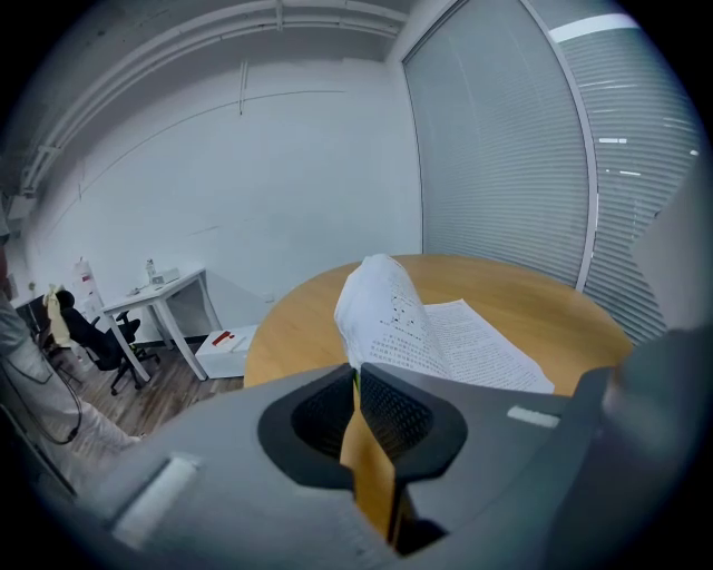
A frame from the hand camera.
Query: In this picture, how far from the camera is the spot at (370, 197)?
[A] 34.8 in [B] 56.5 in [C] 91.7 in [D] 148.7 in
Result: [B] 56.5 in
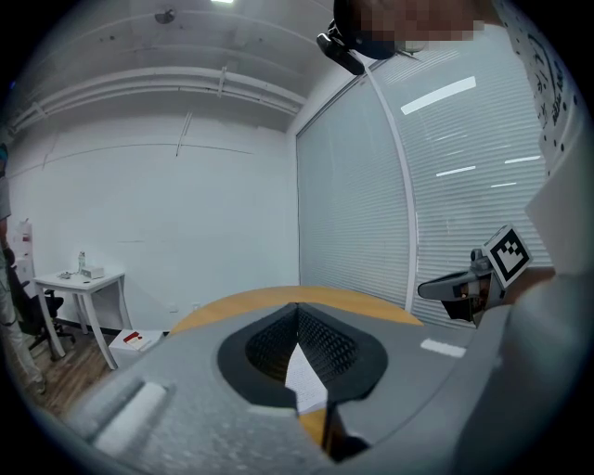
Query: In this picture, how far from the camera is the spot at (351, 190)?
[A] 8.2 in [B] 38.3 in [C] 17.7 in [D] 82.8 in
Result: [B] 38.3 in
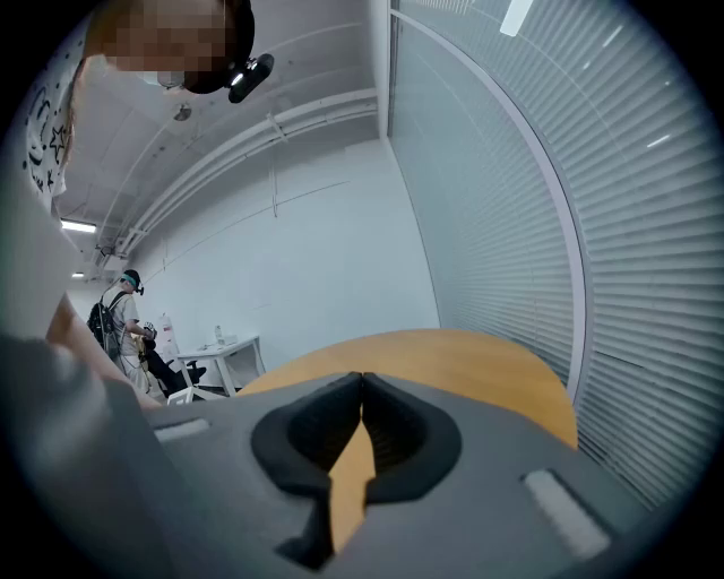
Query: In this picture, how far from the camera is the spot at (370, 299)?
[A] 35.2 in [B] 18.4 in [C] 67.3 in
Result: [C] 67.3 in
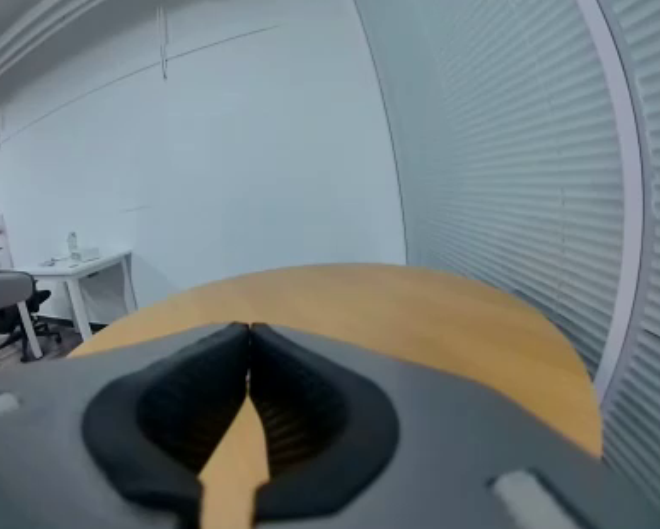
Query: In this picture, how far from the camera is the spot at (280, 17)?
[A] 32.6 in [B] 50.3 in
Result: [B] 50.3 in
